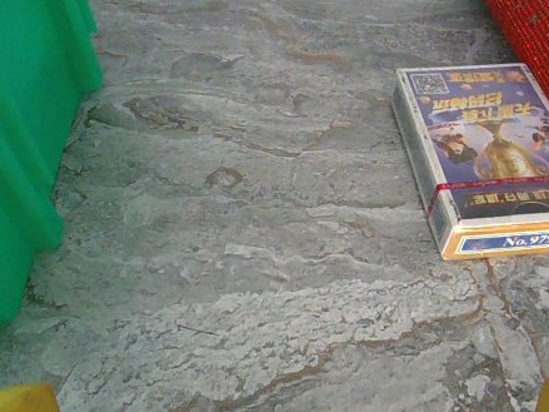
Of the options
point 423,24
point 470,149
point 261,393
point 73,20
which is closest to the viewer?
point 261,393

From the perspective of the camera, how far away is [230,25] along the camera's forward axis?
272 mm

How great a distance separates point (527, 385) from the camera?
5.72 inches

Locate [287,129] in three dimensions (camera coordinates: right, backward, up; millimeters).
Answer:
(6, -220, 34)

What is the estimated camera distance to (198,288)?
0.171 metres

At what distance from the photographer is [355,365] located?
151mm

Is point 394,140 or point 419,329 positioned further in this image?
point 394,140

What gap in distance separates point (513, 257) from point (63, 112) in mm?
189

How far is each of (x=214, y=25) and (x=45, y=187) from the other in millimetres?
146

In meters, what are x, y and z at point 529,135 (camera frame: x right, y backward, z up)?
(0.100, -0.186, 0.027)

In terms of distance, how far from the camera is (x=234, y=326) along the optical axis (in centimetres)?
16.1

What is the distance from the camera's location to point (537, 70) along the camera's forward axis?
0.209 m

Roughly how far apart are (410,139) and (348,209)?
0.041 m

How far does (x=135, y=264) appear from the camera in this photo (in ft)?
0.582

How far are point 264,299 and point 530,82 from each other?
0.148 meters

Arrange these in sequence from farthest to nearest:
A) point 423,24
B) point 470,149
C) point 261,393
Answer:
point 423,24 > point 470,149 > point 261,393

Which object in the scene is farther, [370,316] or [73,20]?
[73,20]

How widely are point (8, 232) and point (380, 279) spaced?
0.123m

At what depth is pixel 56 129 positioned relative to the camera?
0.202m

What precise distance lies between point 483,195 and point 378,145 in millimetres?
56

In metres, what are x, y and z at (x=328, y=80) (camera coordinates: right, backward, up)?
(0.027, -0.240, 0.061)

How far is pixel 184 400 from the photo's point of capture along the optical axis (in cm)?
14.7

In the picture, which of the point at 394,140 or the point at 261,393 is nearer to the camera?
the point at 261,393
